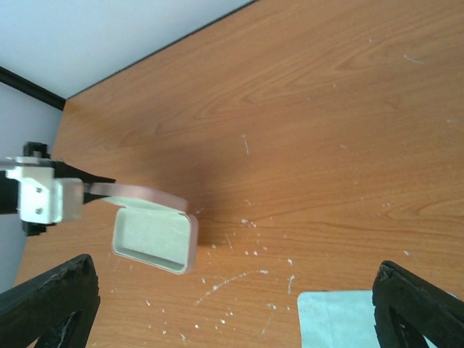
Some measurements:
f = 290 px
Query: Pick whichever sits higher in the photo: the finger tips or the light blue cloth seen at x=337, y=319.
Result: the finger tips
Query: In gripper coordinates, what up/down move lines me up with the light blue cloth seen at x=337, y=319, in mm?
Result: 183 mm down
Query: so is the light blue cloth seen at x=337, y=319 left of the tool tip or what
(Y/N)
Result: N
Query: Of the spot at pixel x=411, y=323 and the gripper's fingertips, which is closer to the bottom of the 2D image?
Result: the spot at pixel x=411, y=323
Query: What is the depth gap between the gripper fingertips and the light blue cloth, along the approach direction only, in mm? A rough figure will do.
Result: 110 mm
